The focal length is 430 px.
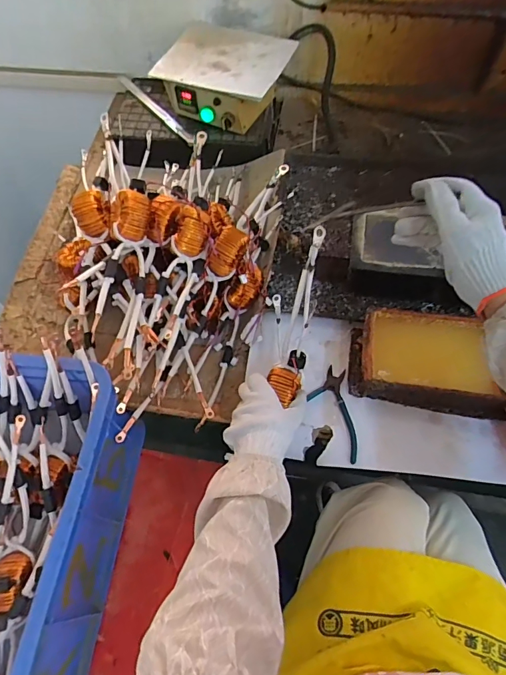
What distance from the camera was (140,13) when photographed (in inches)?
39.38

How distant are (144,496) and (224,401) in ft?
0.65

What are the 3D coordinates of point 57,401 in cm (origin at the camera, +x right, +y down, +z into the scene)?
(-27.7, 9.0, 60.7)

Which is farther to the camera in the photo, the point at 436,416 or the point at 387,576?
the point at 436,416

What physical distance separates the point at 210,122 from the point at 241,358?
555 millimetres

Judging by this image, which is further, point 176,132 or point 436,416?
point 176,132

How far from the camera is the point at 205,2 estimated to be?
966 millimetres

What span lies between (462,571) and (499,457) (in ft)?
0.55

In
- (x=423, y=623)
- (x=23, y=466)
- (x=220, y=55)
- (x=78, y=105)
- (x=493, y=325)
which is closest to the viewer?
(x=493, y=325)

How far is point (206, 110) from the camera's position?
938 mm

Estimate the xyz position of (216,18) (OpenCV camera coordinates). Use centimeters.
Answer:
(-8.4, -72.3, 98.7)

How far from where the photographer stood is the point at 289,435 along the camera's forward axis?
1.822ft

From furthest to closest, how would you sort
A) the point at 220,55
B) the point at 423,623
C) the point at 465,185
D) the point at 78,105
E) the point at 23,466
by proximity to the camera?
1. the point at 78,105
2. the point at 220,55
3. the point at 23,466
4. the point at 423,623
5. the point at 465,185

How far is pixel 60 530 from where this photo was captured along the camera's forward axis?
1.581ft

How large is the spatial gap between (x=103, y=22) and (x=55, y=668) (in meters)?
1.26

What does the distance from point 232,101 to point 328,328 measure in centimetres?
52.2

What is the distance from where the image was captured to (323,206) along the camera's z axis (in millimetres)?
899

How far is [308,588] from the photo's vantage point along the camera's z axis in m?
0.56

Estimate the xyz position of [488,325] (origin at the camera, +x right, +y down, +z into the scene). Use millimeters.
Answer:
(229, -11, 417)

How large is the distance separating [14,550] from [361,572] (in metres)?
0.48

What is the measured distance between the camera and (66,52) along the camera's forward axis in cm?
109.5

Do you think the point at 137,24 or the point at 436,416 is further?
the point at 137,24

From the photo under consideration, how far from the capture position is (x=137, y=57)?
1081 mm
